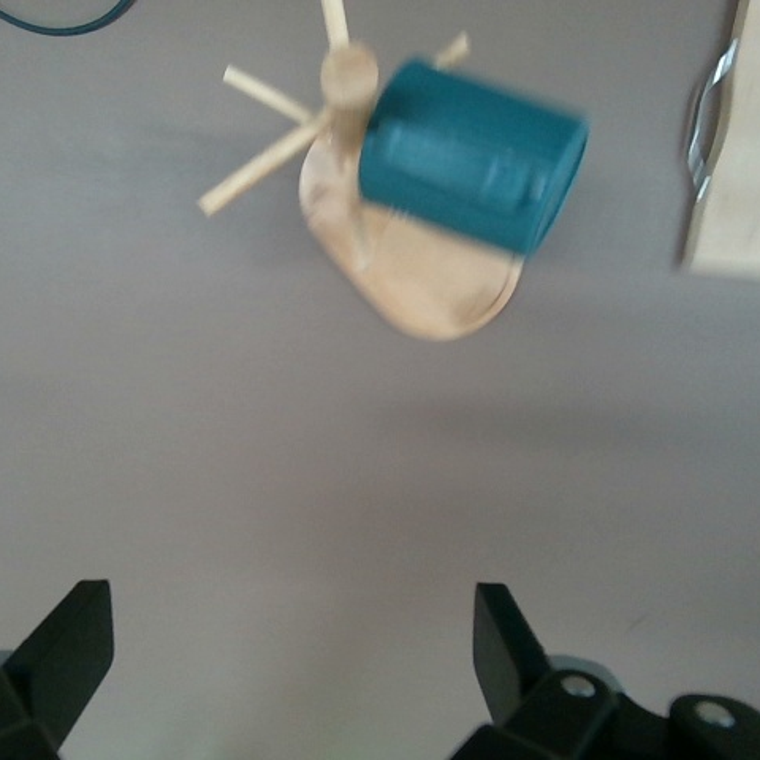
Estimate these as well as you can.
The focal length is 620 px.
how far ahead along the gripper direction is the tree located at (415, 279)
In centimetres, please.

39.4

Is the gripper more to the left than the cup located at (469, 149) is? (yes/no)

yes

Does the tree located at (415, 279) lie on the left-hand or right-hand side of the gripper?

right

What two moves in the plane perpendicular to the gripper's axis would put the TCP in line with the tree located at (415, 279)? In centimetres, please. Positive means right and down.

[8.5, -12.4]

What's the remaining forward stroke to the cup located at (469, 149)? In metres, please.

0.129

